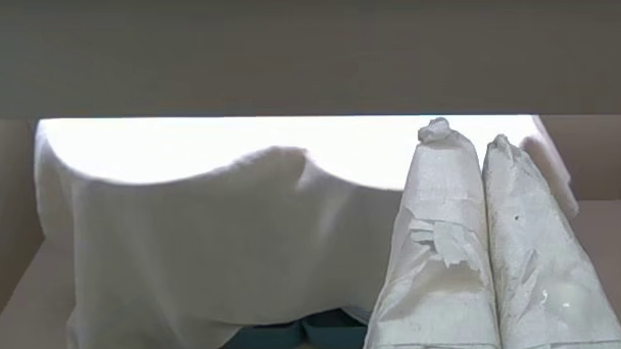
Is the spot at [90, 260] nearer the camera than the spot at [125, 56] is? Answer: No
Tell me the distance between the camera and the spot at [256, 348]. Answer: 757 mm
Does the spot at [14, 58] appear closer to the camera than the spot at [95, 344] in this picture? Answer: Yes
